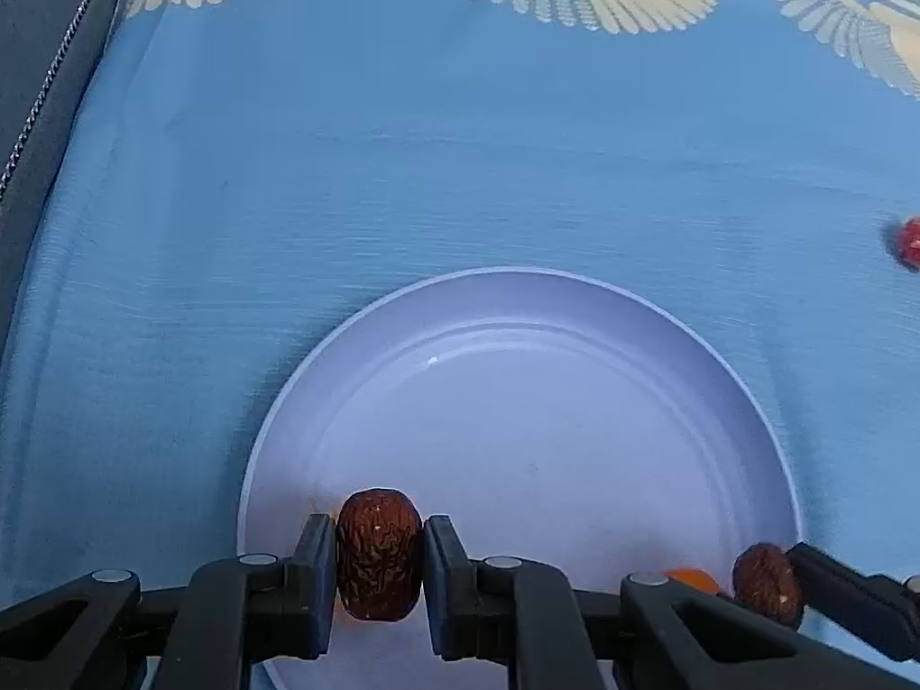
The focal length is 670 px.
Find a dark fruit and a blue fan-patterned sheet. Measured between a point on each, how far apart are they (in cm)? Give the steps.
Dark fruit: pixel (380, 524), depth ≈ 14.2 cm
Blue fan-patterned sheet: pixel (590, 20), depth ≈ 37.3 cm
Difference in the image plane ≈ 28.8 cm
Depth difference = 37.3 − 14.2 = 23.1 cm
Total distance = √(difference in the image plane² + depth difference²) = √(28.8² + 23.1²) = 36.9 cm
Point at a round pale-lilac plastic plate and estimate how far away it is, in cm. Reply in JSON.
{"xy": [549, 410], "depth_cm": 24.9}
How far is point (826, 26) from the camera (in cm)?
39.9
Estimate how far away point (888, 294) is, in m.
0.293
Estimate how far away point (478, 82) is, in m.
0.341
